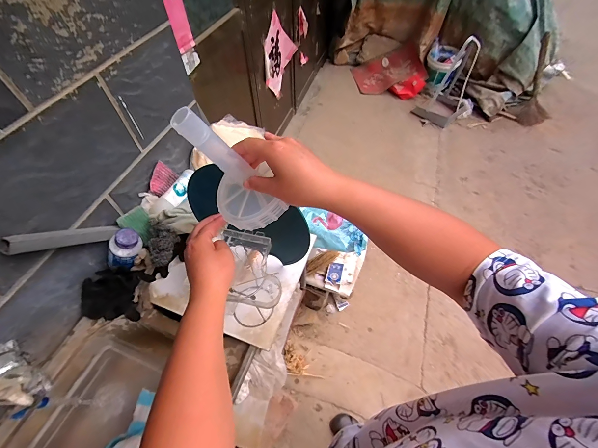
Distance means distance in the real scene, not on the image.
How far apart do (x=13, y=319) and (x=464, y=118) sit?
2.448 meters

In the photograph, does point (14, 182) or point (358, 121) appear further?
point (358, 121)

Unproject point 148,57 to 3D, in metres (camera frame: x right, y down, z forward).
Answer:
(-0.346, -0.382, 0.647)

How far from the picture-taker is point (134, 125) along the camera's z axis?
2.159 ft

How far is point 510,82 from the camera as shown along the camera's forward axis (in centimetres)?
186.1

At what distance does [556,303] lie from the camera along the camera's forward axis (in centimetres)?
24.2

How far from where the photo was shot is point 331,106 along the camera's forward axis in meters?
2.067

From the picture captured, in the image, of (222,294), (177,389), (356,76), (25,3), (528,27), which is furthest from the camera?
(356,76)

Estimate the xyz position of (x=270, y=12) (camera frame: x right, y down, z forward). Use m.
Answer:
(-0.132, -0.992, 1.325)

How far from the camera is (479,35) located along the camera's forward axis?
73.80 inches

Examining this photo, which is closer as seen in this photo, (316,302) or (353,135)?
(316,302)

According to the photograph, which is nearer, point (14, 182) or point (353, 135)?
point (14, 182)

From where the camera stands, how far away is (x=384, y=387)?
114.2 cm

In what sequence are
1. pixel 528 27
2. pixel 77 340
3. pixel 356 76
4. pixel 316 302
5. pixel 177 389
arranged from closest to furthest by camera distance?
pixel 177 389 → pixel 77 340 → pixel 316 302 → pixel 528 27 → pixel 356 76

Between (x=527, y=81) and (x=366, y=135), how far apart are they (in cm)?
110.1

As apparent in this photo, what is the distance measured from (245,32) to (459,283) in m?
1.279

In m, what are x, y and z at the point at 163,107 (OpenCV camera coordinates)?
(-0.345, -0.298, 0.719)

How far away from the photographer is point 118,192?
0.663 metres

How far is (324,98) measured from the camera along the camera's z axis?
6.833 feet

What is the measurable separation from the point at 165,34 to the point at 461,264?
0.785 m

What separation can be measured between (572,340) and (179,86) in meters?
0.889

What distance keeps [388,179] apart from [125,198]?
1574mm

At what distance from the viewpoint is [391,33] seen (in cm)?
215.7
